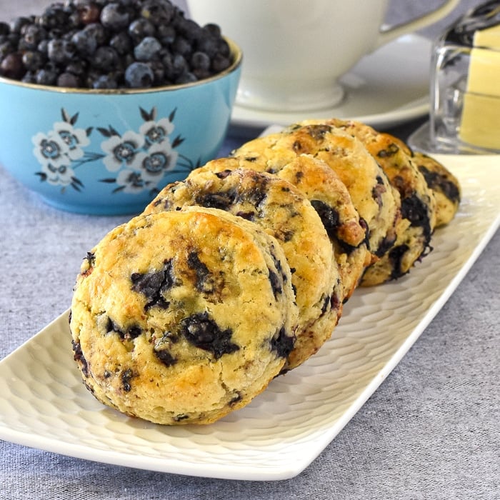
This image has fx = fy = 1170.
Straight-line distance, the white saucer located at x=369, y=90 to the spot at x=283, y=170? Measure in mm. Just the number. -> 225
How far off is the spot at x=73, y=203 from whoever took this picture? Measure in mm. Just the number. -> 495
Give the depth of the golden brown scone located at x=183, y=316 relative to the camera. Measure in mm. Just the number. -> 355
How far is the white saucer from where the picture was taken? Measure in mm. Just the number. -> 610
Given 400 millimeters, is the spot at x=258, y=16 nearer the camera than that? -> no
How far into the scene is the spot at x=353, y=228, counting from the camera? Measure in mm. Just the number. -> 388
the depth at the spot at x=283, y=170? Measure in mm. Just the number. -> 398
